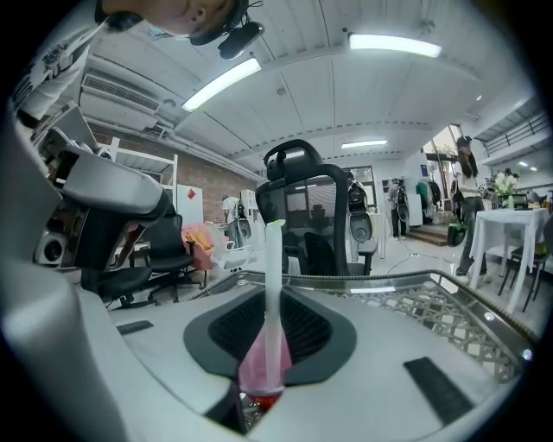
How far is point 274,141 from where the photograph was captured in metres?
3.082

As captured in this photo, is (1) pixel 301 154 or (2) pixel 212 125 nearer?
(1) pixel 301 154

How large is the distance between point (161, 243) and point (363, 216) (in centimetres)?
270.2

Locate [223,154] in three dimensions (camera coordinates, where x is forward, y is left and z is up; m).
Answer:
(3.442, 1.537, 1.954)

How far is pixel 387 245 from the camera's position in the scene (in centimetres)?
247.0

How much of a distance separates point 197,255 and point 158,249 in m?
0.510

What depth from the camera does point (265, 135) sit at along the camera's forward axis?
2797 millimetres

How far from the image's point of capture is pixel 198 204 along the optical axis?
2.141 meters

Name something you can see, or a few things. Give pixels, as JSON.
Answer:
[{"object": "straw", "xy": [274, 285]}, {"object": "cup", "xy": [263, 366]}]

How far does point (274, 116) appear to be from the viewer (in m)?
2.164

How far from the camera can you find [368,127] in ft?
7.330

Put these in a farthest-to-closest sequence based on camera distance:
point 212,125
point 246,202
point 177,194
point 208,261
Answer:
1. point 246,202
2. point 212,125
3. point 177,194
4. point 208,261

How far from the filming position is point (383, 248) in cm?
181.6

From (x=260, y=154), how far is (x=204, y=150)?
1.624 metres

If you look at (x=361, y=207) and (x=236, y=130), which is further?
(x=236, y=130)

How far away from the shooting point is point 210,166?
311.6 cm

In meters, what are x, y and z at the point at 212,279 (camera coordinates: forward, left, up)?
(1.682, 0.903, -0.841)

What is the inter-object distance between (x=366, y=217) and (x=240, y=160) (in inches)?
145.68
